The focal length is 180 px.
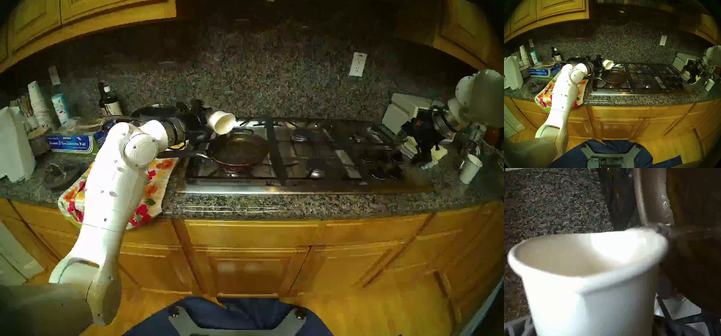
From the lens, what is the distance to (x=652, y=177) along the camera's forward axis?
199mm

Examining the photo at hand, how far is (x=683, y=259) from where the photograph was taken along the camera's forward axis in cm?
16.0

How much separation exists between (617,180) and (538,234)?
0.278 metres

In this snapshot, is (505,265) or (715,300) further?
(505,265)

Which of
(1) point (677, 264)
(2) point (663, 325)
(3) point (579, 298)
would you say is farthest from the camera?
(1) point (677, 264)

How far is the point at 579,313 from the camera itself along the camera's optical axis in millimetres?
59

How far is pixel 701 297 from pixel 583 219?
48.1 centimetres

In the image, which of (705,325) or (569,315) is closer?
(569,315)

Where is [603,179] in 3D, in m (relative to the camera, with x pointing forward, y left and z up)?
(0.527, 0.023, 0.216)

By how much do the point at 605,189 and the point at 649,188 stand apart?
0.349m

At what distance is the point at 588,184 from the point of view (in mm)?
634

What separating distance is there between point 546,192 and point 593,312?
2.038ft

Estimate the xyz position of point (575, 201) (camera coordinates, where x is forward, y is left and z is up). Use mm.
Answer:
(594, 122, 170)

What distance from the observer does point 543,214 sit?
555 mm

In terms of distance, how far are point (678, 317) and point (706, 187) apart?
17.3 cm

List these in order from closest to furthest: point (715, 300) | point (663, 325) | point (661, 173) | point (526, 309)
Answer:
point (663, 325), point (715, 300), point (661, 173), point (526, 309)

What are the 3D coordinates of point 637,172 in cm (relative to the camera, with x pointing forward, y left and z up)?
(20.6, -2.9, 9.1)

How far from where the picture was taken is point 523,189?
0.587 m

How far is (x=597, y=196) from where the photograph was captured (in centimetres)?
61.6

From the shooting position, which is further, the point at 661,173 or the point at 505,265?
the point at 505,265

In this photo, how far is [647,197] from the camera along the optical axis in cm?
20.4

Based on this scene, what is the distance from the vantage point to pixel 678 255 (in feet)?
0.537
